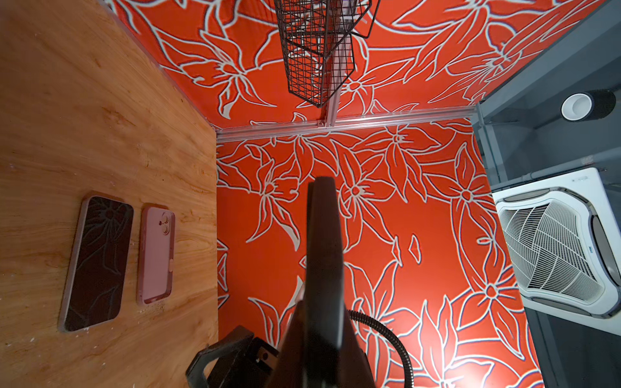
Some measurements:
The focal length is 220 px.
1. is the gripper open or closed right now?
Looks closed, though it's seen edge-on
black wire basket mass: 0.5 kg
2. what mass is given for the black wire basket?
The black wire basket's mass is given as 0.5 kg.
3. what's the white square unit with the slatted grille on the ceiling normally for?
Air conditioning or ventilating the room
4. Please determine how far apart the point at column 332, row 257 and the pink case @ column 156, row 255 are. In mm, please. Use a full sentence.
Measured in 3D, the distance from the point at column 332, row 257 to the pink case @ column 156, row 255 is 437 mm.
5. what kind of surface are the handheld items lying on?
They're lying on a light brown wood-grain surface.
